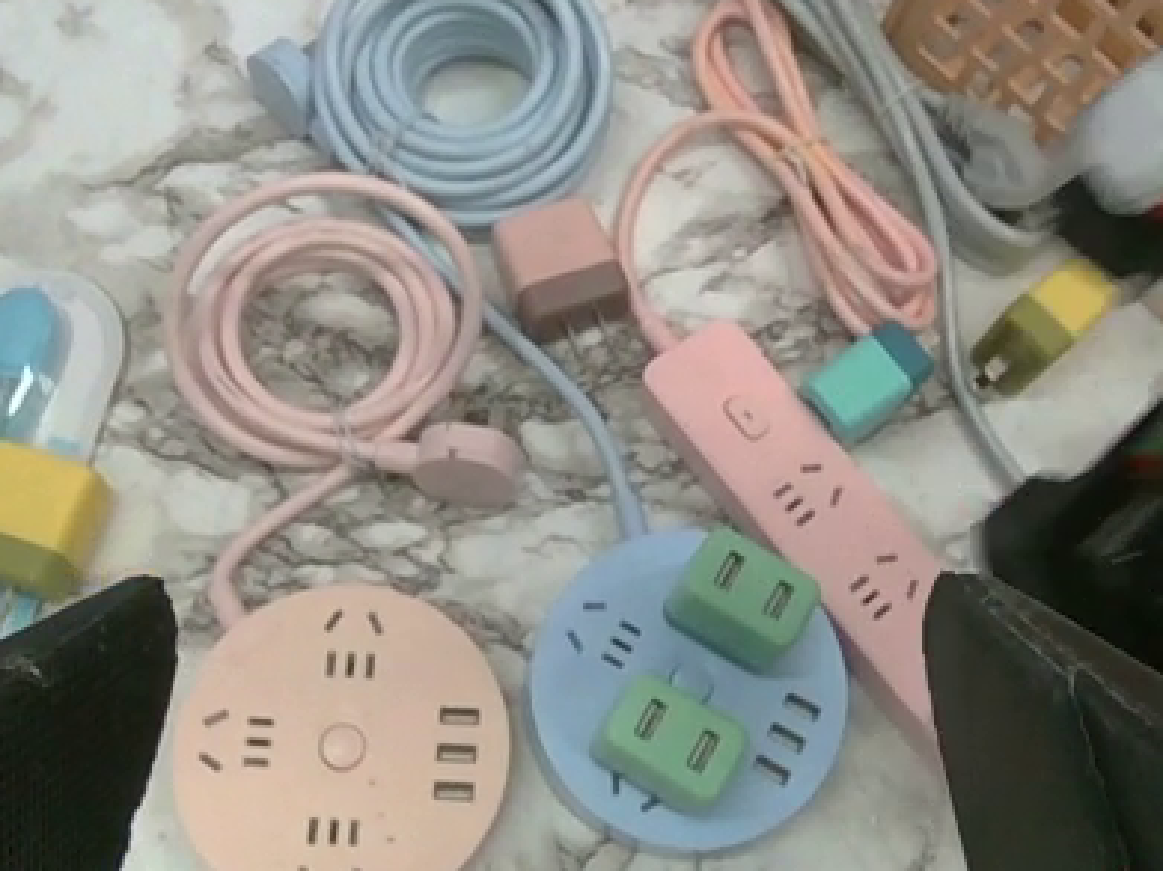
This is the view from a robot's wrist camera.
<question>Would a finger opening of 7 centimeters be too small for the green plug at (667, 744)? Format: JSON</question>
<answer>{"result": false}</answer>
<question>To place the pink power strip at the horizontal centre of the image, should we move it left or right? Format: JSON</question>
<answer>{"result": "left"}</answer>
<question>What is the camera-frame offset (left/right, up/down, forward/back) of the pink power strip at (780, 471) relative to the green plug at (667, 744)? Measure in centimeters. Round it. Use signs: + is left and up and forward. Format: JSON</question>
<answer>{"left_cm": -4, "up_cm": 8, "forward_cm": 8}</answer>
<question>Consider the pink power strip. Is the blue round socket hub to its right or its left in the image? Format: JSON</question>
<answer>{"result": "left"}</answer>
